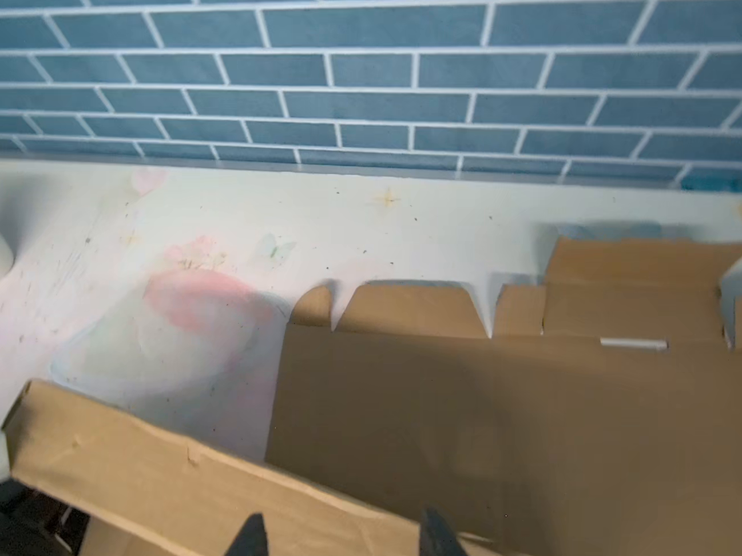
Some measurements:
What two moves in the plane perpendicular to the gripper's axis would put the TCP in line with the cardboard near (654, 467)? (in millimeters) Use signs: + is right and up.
(268, -168)
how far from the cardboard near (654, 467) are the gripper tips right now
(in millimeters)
359
